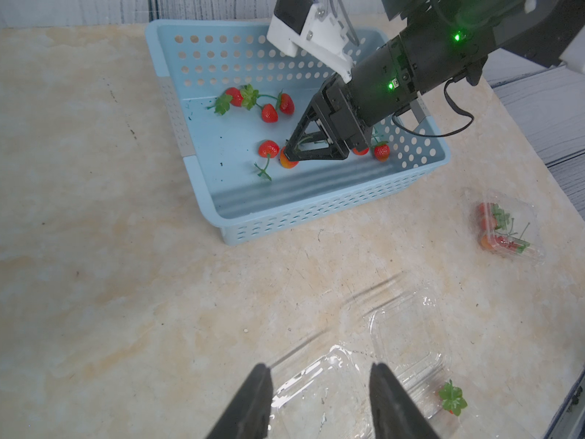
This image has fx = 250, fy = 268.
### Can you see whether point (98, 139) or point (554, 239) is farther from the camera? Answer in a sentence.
Ranking point (98, 139) and point (554, 239) by depth, the farther comes out as point (554, 239).

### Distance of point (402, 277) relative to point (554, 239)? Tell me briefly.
The 3D distance between point (554, 239) and point (402, 277) comes to 360 mm.

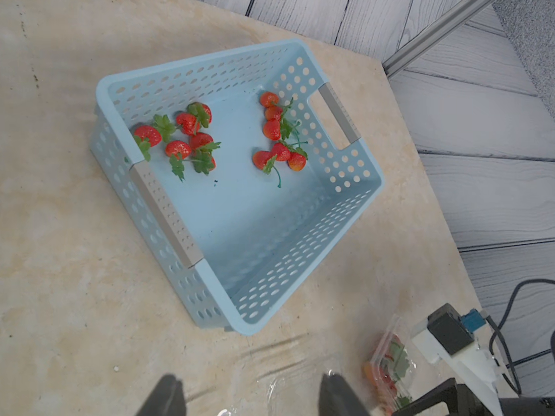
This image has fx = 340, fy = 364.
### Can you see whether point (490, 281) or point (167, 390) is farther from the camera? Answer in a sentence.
Ranking point (490, 281) and point (167, 390) by depth, the farther comes out as point (490, 281).

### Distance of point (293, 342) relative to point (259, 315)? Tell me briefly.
The 3D distance between point (259, 315) and point (293, 342) comes to 132 mm.

